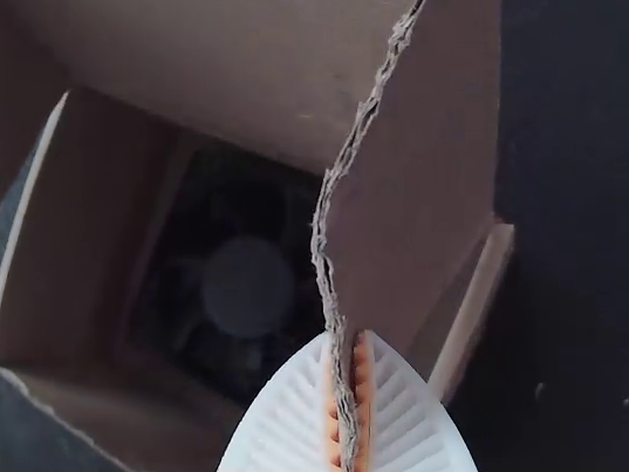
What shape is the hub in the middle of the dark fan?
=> The hub is round.
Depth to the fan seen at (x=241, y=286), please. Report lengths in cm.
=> 25.7 cm
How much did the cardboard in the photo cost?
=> Can't tell from the photo.
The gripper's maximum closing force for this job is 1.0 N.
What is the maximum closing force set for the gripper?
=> The maximum closing force is 1.0 N.
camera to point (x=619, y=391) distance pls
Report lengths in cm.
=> 23.8 cm
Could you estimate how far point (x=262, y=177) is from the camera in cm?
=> 26.0 cm
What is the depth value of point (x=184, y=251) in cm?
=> 26.7 cm
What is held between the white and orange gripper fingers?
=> The torn edge of some cardboard.
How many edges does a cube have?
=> A cube has 12 edges.
